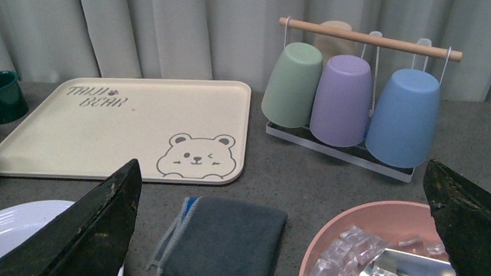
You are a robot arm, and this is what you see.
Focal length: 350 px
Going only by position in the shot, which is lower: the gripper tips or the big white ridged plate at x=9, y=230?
the big white ridged plate at x=9, y=230

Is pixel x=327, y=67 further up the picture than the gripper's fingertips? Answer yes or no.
yes

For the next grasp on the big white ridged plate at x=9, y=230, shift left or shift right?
left

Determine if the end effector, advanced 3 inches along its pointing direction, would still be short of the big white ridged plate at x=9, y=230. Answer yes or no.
yes

